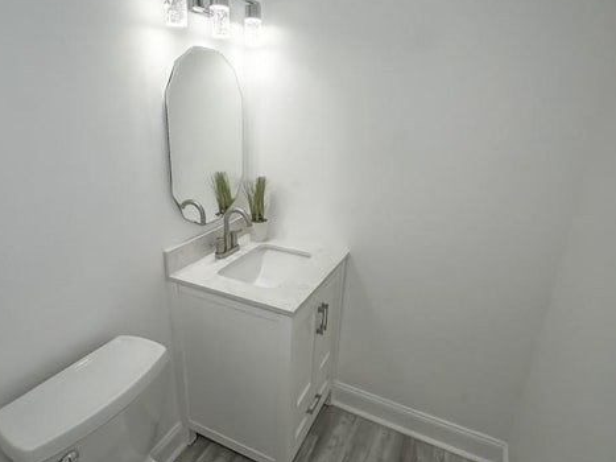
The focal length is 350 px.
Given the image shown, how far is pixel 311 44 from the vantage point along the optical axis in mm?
1542

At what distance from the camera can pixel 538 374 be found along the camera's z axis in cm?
139

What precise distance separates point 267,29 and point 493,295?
5.18 feet

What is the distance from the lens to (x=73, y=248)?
1067 millimetres

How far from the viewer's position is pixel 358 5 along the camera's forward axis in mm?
1424

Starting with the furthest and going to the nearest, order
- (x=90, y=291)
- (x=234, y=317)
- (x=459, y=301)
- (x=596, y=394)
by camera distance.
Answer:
(x=459, y=301) > (x=234, y=317) > (x=90, y=291) > (x=596, y=394)

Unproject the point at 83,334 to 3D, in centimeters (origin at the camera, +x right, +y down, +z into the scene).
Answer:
(-74, 34, 114)

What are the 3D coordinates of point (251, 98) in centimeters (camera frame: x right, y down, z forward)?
(-29, -67, 175)

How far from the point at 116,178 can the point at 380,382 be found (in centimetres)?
159

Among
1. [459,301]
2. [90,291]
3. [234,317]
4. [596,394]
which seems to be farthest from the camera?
[459,301]

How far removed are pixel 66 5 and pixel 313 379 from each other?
1.63m

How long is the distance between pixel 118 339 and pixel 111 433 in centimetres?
30

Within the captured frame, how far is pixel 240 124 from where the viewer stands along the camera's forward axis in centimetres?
172

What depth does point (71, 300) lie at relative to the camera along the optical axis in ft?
3.58

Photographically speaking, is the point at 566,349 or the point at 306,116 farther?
the point at 306,116

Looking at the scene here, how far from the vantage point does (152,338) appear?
4.70 feet

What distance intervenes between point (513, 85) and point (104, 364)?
169 cm

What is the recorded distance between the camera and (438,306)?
5.41 ft

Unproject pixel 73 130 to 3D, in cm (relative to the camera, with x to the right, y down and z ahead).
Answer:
(-70, -30, 101)

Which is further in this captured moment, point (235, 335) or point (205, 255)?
point (205, 255)

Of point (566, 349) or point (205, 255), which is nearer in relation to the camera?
point (566, 349)

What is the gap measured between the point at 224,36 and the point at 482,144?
1124 millimetres

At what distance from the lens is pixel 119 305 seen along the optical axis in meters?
1.26
